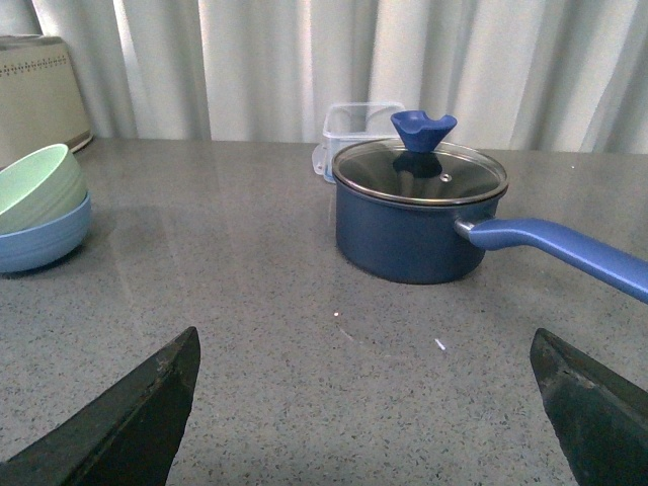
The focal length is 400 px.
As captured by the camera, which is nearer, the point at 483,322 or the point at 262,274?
the point at 483,322

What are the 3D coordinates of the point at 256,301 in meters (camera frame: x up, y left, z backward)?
(-0.047, 0.060, -0.359)

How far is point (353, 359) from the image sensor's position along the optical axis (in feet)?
0.987

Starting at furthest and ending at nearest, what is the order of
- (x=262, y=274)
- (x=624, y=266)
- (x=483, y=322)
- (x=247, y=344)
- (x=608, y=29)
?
(x=608, y=29), (x=262, y=274), (x=483, y=322), (x=247, y=344), (x=624, y=266)

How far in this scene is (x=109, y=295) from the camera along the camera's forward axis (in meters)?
0.366

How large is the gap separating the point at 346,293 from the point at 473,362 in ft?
0.404

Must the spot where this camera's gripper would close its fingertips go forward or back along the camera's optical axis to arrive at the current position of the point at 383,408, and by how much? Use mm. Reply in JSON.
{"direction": "forward", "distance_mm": 165}

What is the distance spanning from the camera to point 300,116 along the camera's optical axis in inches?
30.05

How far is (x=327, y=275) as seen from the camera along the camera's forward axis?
15.50 inches

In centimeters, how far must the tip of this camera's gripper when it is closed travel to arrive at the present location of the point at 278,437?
17.7

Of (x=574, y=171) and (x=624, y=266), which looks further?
(x=574, y=171)

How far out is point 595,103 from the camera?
69.4 centimetres

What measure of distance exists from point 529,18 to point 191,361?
757 millimetres

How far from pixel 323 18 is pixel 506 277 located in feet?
1.698

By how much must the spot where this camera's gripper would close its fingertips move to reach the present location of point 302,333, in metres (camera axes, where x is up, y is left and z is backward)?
(-0.046, 0.026, -0.224)

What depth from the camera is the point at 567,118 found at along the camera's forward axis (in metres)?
0.733

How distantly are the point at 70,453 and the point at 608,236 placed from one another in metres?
0.559

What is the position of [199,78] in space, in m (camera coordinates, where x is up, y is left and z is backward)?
(0.318, 0.233, -0.751)

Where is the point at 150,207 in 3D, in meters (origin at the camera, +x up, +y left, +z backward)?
(0.054, 0.229, -0.529)

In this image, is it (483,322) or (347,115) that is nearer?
(483,322)

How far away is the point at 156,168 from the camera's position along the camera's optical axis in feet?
2.142

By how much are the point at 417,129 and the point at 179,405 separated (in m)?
0.344

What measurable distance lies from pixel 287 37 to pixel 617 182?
23.03 inches

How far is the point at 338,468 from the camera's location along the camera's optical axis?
231 mm

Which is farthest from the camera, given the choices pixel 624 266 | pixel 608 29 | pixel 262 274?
pixel 608 29

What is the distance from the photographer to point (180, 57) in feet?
2.394

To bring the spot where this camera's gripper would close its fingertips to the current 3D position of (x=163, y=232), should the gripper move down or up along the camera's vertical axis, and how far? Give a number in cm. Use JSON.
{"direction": "up", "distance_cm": 4.1}
